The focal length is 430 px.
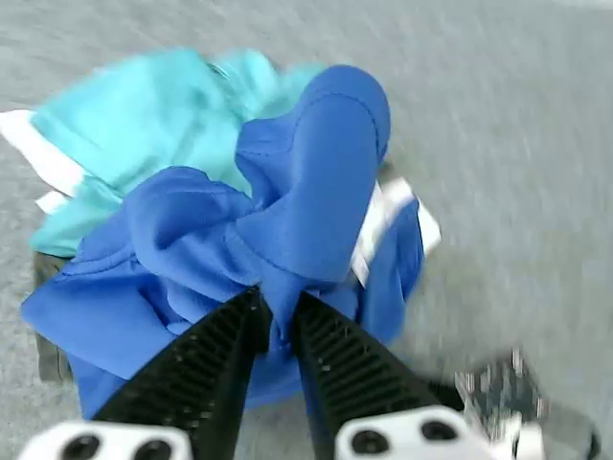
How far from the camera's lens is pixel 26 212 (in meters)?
0.333

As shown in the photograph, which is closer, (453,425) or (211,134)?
(453,425)

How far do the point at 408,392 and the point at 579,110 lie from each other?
492 mm

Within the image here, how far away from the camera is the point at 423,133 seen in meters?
0.425

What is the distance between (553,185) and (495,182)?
0.061m

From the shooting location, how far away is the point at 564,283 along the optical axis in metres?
0.403

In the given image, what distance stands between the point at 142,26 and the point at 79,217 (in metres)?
0.210

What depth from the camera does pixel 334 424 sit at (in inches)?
3.17

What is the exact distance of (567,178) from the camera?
435 millimetres

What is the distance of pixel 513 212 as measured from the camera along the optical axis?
41.6cm

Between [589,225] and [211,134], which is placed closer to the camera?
[211,134]

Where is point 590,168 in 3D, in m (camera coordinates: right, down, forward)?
(0.300, -0.057, 0.442)

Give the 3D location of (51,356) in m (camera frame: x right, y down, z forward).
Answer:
(-0.168, 0.091, 0.304)

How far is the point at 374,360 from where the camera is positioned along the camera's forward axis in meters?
0.098

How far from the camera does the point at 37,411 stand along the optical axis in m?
0.304

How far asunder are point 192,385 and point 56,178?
264 mm

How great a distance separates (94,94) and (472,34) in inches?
15.20

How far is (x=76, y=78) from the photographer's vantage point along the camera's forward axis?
374 mm

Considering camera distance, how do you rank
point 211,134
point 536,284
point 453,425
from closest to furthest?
point 453,425 < point 211,134 < point 536,284

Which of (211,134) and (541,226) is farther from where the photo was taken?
(541,226)

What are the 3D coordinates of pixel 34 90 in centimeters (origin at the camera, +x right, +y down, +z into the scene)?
(-21.6, -11.2, 36.5)

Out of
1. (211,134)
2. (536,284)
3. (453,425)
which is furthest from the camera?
(536,284)

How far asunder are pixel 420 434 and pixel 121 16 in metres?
0.433
